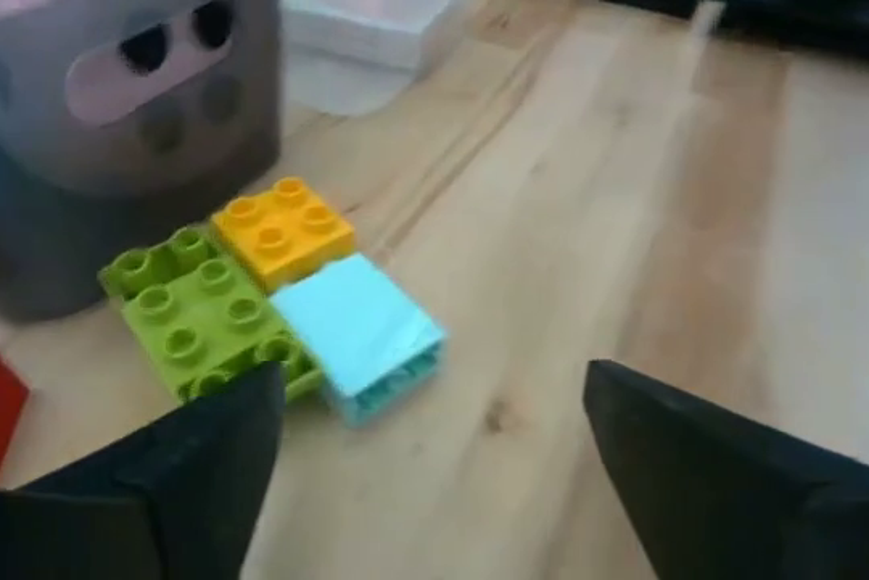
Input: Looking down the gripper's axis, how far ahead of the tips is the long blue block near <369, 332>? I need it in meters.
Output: 0.028 m
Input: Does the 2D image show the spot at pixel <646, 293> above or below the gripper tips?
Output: Above
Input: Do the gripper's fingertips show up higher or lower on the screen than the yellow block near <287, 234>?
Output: Lower
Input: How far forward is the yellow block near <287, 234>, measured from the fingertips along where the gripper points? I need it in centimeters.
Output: 5.1 cm
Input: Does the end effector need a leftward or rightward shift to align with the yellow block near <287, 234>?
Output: Left
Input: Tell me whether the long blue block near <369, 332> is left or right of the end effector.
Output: Left
